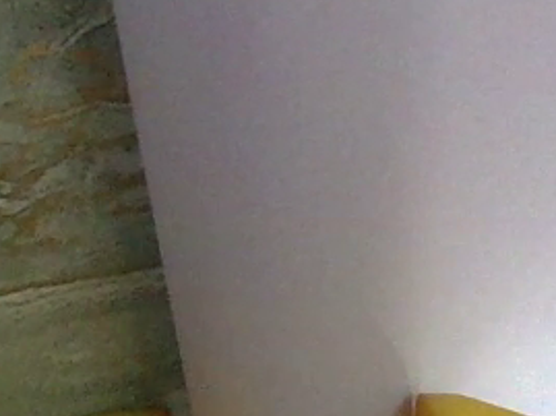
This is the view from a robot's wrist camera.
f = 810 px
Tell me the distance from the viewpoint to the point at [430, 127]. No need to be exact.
0.09 m
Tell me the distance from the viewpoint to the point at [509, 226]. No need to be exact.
0.10 m
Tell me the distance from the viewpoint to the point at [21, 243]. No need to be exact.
0.08 m
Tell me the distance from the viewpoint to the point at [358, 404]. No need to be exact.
0.10 m
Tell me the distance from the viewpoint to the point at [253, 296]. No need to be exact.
0.09 m
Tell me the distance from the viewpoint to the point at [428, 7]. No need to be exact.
0.08 m
